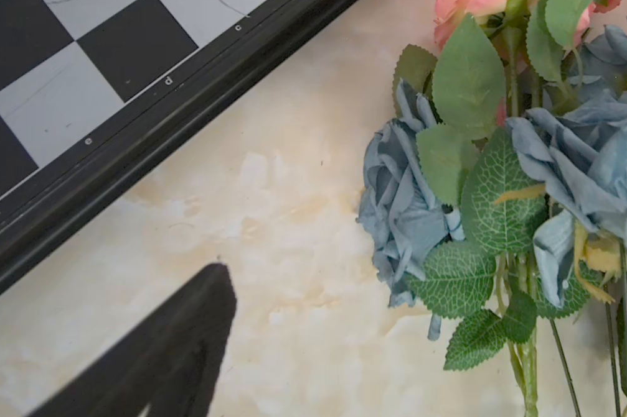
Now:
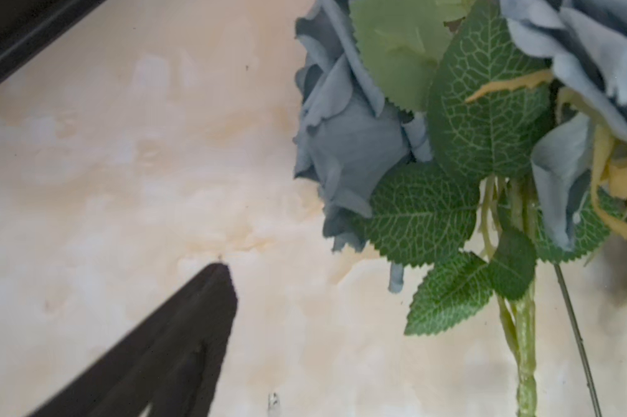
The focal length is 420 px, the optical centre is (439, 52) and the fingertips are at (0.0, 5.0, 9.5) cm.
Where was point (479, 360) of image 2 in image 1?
[493, 400]
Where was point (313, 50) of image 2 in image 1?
[388, 163]
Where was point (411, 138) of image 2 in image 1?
[450, 224]
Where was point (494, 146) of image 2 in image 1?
[507, 231]
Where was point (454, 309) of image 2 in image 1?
[478, 352]
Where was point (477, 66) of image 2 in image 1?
[496, 175]
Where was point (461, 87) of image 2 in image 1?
[484, 189]
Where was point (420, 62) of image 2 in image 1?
[458, 171]
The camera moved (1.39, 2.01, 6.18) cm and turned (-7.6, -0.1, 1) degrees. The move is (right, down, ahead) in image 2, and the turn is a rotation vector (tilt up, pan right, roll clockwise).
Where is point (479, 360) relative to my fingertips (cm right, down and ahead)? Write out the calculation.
In image 1: (493, 400)
Lens distortion: small, but non-square pixels can throw off triangulation
Depth ≈ 15.5 cm
Right of the camera ≈ 1.5 cm
Down from the camera ≈ 10.7 cm
Offset = (right, down, depth) - fingertips = (1.5, 10.7, 15.5) - (0.0, 5.0, 9.5) = (1.5, 5.7, 6.0) cm
Is that point where the fingertips would close? no
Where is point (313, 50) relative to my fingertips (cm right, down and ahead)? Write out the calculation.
In image 1: (388, 163)
Lens distortion: small
Corrected for the turn = (388, 163) rotated by (7.6, 0.1, -1) degrees = (391, 106)
Shift in x = 391 - 313 = 78 px
Pixels from centre = 391 - 439 = -48 px
Depth = (focal length × move right - pixels from centre × move ahead) / shift = (420 × 1.39 - (-48) × 6.18) / 78 = (583.8 - (-296.64)) / 78 = 880.44 / 78 = 11.3 cm
Right of the camera = (x - centre x) × depth / focal length = (313 - 439) × 11.3 / 420 = -3.4 cm
Down from the camera = (y - centre y) × depth / focal length = (50 - 52) × 11.3 / 420 = -0.1 cm
Offset = (right, down, depth) - fingertips = (-3.4, -0.1, 11.3) - (0.0, 5.0, 9.5) = (-3.4, -5.1, 1.8) cm
Is that point where the fingertips would close? no
